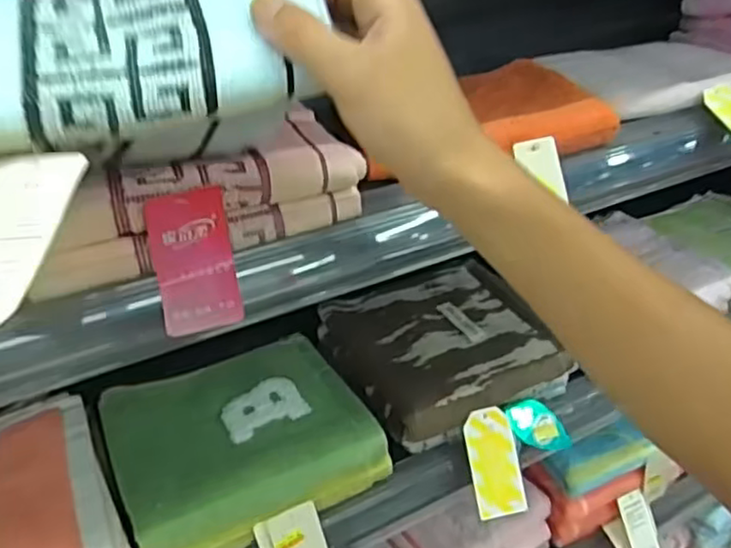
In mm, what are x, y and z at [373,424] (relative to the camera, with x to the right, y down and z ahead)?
(8, 118, 541)

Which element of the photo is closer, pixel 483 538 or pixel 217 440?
pixel 217 440

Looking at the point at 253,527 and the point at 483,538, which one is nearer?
the point at 253,527

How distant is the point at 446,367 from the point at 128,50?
38.3cm

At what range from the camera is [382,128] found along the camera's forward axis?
281 millimetres

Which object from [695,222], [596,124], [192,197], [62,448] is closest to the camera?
[192,197]

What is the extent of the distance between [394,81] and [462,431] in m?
0.363

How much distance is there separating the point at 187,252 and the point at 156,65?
0.393 ft

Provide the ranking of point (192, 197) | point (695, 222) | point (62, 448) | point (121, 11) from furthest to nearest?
point (695, 222)
point (62, 448)
point (192, 197)
point (121, 11)

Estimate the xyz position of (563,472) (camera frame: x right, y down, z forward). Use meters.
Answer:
(0.213, 0.211, 0.711)

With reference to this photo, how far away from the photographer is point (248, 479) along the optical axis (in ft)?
1.646

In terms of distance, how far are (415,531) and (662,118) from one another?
0.468 metres

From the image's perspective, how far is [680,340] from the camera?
0.278 metres

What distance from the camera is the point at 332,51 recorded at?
268mm

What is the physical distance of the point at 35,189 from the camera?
263 millimetres

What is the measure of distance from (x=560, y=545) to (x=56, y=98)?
2.292ft

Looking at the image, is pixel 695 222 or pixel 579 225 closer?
pixel 579 225

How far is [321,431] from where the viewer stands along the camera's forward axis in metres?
0.537

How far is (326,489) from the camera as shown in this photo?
20.59 inches

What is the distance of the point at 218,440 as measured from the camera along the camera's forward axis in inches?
21.22

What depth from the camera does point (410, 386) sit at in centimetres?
56.0

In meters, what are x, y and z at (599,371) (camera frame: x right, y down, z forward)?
(0.113, 0.046, 0.314)

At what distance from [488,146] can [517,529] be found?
546 mm
